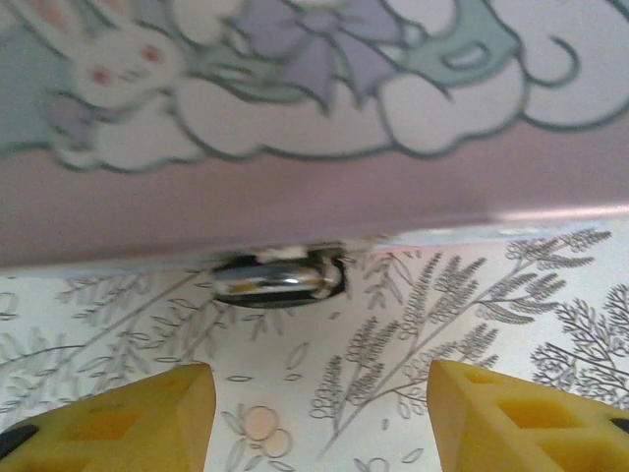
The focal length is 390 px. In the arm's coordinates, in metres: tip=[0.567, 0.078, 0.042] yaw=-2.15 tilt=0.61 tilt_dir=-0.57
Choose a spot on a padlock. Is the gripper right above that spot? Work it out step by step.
Padlock: at (277, 280)
Going straight down, the gripper lands at: (322, 367)
Error right in the picture ~ -0.008 m
Error up in the picture ~ 0.023 m
Picture right, in the arm's axes = (cos(yaw), sin(yaw)) = (cos(-2.15), sin(-2.15)) = (-0.547, -0.837)
Picture up, in the arm's axes = (-sin(yaw), cos(yaw)) = (0.837, -0.547)
Move = error right * picture right + error up * picture up = -0.008 * (-0.547, -0.837) + 0.023 * (0.837, -0.547) = (0.024, -0.006) m
New position = tip + move = (0.567, 0.078) + (0.024, -0.006) = (0.591, 0.072) m
Length of the move = sqrt(0.024**2 + (-0.006)**2) = 0.025 m
Lined up (within 0.02 m)? 0.025 >= 0.02, so no
